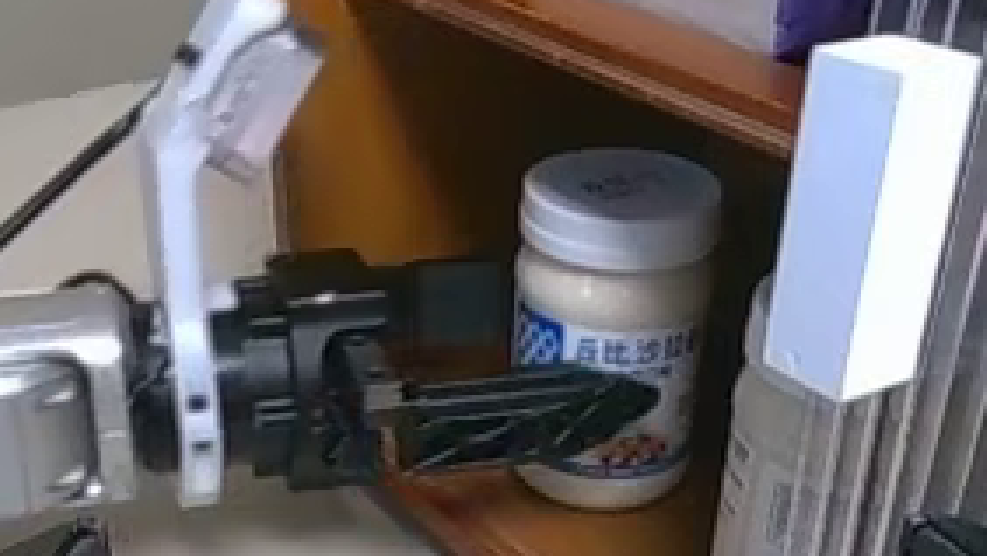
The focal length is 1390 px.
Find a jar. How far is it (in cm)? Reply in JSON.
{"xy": [617, 222], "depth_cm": 31.8}
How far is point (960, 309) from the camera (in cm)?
20.7
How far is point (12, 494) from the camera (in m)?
0.32
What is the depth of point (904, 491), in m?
0.23
